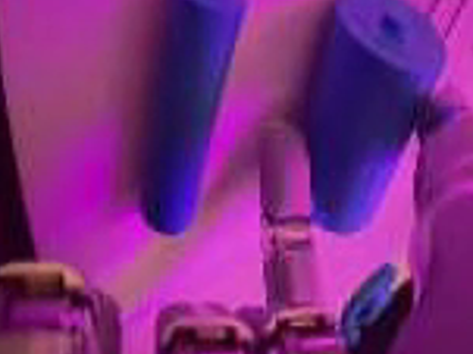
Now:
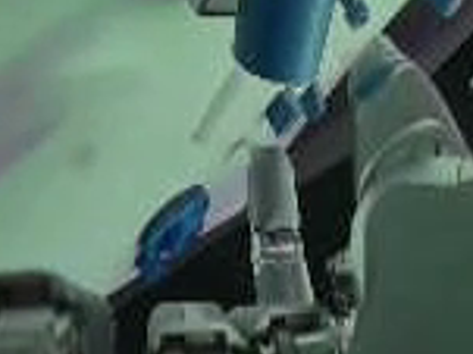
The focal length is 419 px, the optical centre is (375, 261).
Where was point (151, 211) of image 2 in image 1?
[353, 293]
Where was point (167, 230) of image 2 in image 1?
[367, 307]
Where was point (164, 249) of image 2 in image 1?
[364, 322]
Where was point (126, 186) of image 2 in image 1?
[339, 280]
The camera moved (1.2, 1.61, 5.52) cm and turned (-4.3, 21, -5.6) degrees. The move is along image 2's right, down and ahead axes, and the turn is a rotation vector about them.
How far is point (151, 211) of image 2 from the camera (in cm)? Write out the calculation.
Match in image 1: (353, 293)
Lens distortion: too large to triangulate
Depth ≈ 26.9 cm
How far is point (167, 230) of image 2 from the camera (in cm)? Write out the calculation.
Match in image 1: (367, 307)
Lens distortion: too large to triangulate
Depth ≈ 28.2 cm
